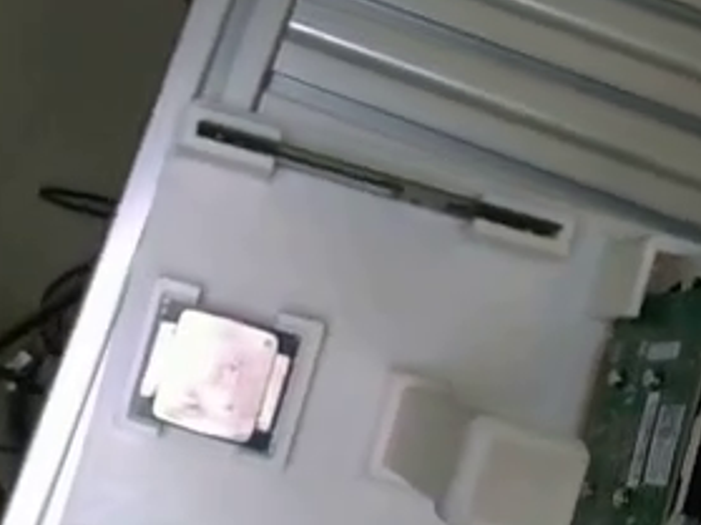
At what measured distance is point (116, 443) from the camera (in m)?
0.362

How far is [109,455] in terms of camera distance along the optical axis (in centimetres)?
36.2

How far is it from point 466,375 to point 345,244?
6.7cm

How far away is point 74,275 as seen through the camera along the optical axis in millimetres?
1205

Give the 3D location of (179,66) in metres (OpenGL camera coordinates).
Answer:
(-0.067, 0.076, -0.385)

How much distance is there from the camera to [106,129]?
1.237 meters

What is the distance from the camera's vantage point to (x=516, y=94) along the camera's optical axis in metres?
0.404

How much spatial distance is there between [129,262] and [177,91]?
0.069m

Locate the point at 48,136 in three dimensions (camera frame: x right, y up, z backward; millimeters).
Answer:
(-384, 161, -1231)

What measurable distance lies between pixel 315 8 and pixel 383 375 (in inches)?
5.72

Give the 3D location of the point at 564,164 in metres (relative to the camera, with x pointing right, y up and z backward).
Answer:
(0.081, 0.037, -0.404)

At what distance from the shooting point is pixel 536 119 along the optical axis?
40.4cm

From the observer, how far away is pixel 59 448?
0.366 m

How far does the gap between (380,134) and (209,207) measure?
0.073m

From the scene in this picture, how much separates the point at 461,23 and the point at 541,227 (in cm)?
9.1

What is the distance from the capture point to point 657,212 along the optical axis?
1.337ft

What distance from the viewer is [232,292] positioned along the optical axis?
0.372 metres

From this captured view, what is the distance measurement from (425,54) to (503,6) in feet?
0.119
